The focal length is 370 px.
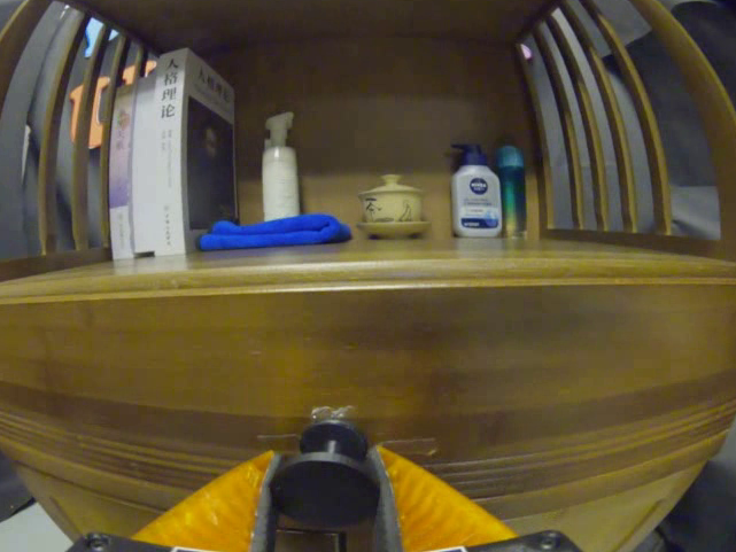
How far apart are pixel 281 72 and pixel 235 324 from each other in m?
0.49

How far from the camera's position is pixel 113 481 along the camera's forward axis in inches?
5.41

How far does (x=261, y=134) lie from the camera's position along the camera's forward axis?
46.2cm

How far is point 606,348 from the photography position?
5.17 inches

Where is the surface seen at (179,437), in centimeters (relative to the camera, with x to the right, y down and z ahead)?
(-8.4, 8.2, 13.4)

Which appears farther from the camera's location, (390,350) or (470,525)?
(390,350)

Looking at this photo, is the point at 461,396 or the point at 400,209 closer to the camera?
the point at 461,396

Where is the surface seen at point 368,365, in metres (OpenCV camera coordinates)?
(0.000, 0.037, 0.131)

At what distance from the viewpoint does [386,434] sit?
0.13 metres

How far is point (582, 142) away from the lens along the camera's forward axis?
345mm

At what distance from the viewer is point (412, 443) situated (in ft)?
0.44

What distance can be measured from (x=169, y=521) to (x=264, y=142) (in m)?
0.47

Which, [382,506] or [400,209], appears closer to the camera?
[382,506]

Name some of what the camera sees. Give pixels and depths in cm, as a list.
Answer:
- round black knob (325,482): 9.9 cm
- countertop (366,264): 13.7 cm
- folded blue cloth (273,233): 34.0 cm
- white spray bottle (279,172): 42.2 cm
- white pump bottle (477,193): 44.5 cm

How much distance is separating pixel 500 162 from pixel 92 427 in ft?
1.74

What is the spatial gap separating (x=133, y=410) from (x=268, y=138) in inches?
17.21

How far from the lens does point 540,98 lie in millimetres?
417

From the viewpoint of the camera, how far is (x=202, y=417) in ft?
0.44
